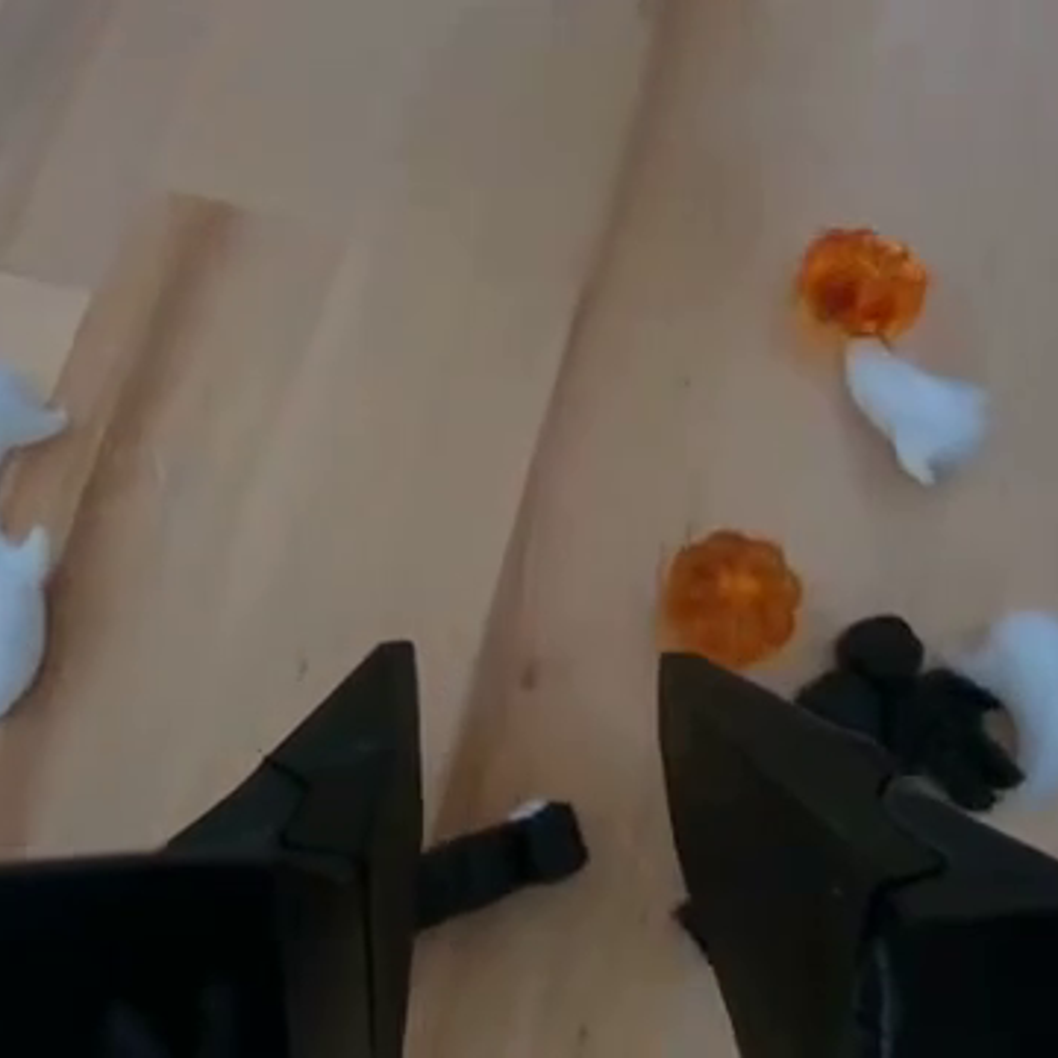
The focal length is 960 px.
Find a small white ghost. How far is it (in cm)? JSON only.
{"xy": [924, 409], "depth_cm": 16.5}
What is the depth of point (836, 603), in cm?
16.8
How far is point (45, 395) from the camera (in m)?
0.181
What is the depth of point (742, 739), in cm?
8.5
